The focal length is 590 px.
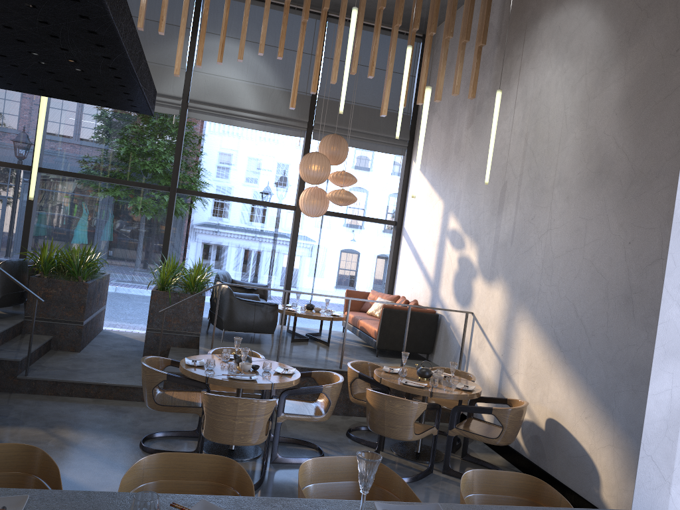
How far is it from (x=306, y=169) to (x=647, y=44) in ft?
15.4

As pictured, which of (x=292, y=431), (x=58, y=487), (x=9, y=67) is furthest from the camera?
(x=292, y=431)

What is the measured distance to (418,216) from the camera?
971cm

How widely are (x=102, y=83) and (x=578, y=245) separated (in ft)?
15.9

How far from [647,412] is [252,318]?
478 centimetres

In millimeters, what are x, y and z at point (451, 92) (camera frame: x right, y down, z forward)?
(1702, -2484, 9010)

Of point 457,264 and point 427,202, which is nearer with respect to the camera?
point 457,264

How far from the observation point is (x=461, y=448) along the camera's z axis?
6.35 metres

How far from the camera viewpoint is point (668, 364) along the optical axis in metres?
4.47

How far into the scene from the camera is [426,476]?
538 cm

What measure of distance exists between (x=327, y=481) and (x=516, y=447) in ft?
13.4

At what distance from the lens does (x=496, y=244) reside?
23.0 feet

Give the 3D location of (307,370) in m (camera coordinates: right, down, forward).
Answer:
(-0.37, 1.34, 6.85)

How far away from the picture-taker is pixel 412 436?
16.8 ft

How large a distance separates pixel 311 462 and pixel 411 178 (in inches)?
322

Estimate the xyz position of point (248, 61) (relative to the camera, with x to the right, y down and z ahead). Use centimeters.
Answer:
(-151, -319, 971)

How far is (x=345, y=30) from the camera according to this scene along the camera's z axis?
1006cm

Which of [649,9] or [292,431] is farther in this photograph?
[292,431]

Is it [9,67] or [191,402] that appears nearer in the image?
[9,67]

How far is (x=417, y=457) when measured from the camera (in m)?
5.81

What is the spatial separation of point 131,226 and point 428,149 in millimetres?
5001

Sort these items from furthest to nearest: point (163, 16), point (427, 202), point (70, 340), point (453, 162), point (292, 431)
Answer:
point (427, 202) → point (453, 162) → point (70, 340) → point (163, 16) → point (292, 431)

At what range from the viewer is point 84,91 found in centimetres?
171
